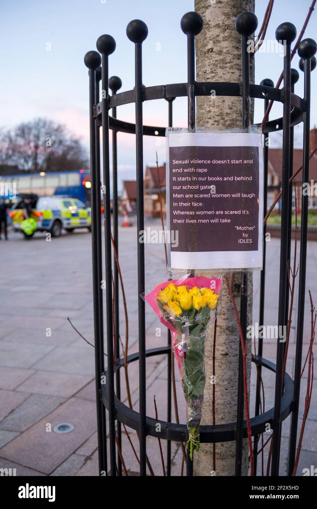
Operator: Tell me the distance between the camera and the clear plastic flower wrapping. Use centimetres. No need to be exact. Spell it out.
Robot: one hundred twenty-five centimetres
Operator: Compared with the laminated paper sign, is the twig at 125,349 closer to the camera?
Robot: no
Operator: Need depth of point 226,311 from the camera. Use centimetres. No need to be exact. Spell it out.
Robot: one hundred thirty-nine centimetres
